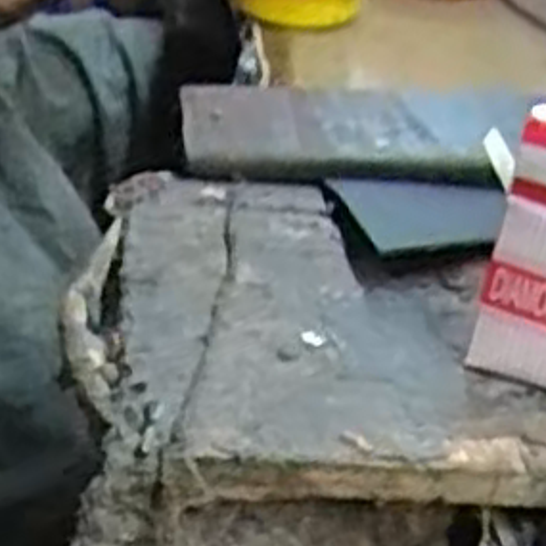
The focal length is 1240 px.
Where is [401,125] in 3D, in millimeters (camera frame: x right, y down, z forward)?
(71, -82, 699)

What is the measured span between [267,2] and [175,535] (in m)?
0.46

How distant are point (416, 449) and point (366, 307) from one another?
10.5cm

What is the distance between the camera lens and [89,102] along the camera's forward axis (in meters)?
1.10

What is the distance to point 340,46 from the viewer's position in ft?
2.78

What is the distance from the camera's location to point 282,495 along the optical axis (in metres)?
0.47

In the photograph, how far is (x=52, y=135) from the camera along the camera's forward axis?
3.631ft

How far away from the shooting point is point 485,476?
0.48 metres

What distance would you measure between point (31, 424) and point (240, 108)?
0.35m

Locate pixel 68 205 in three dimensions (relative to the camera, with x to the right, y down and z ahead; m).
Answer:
(-0.177, -0.058, 1.069)

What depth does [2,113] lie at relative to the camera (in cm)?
108.1

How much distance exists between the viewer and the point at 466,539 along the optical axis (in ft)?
1.70

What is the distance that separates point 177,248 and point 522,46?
15.14 inches

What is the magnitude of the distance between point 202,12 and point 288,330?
914 mm

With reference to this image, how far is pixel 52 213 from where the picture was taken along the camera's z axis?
105.3 cm

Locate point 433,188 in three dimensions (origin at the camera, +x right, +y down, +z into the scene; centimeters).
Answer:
(8.7, -4.5, 67.5)

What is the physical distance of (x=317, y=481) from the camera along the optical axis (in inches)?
18.70

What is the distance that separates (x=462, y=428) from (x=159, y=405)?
0.403 feet
